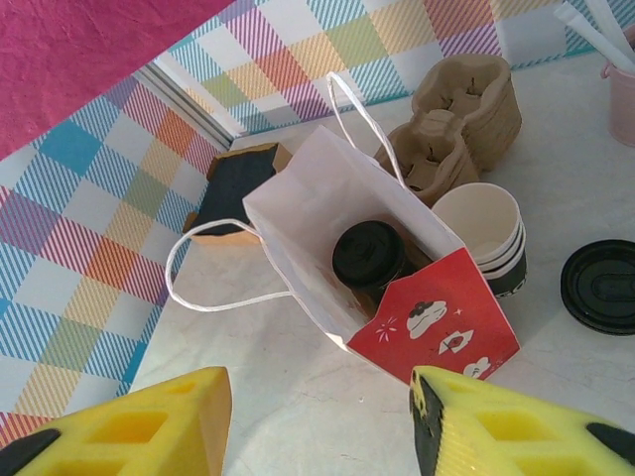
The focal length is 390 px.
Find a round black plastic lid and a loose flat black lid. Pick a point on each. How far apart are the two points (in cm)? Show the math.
Round black plastic lid: at (370, 256), depth ≈ 44.2 cm
Loose flat black lid: at (599, 285), depth ≈ 39.7 cm
Gap in the image plane ≈ 23.1 cm
Depth gap = 44.2 − 39.7 = 4.5 cm
Distance = √(gap in the image plane² + depth gap²) = √(23.1² + 4.5²) = 23.5 cm
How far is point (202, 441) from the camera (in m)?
0.074
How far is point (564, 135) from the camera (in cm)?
52.8
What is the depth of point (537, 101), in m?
0.575
